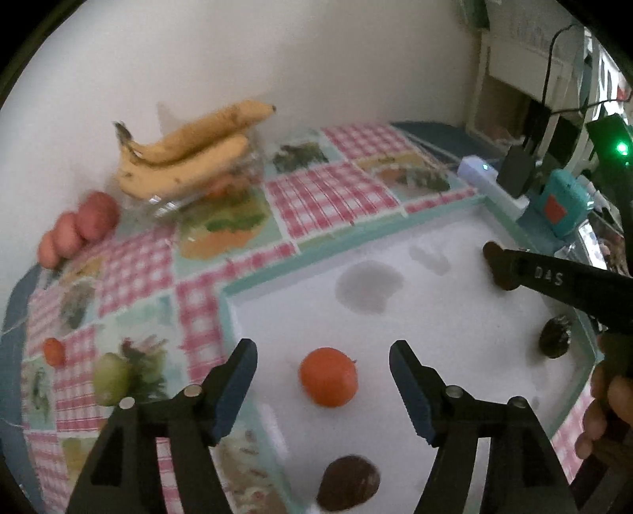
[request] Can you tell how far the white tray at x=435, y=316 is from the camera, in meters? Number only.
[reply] 0.181
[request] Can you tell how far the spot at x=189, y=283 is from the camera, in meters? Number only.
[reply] 0.207
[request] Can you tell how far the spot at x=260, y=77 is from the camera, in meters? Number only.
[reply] 0.275
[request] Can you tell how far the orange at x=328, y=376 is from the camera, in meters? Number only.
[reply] 0.129
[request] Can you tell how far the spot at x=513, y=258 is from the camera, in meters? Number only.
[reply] 0.164
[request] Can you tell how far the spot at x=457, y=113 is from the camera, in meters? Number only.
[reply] 0.419
